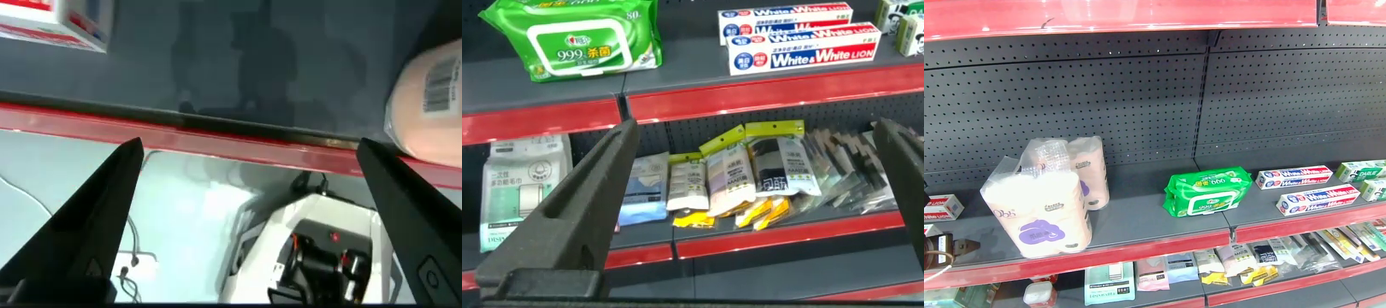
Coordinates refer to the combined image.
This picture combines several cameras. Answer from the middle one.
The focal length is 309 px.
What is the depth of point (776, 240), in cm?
70.6
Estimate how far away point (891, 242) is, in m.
1.018
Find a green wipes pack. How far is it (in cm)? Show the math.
Position in the image: (573, 32)
Opposite edges: (508, 39), (656, 27)
Size in the image = √((656 − 508)² + (39 − 27)²) = 148 px
Real size ≈ 18.5 cm
Depth = focal length × real size / size in the image = 309 × 18.5 / 148 = 38.6 cm
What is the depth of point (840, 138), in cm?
83.3
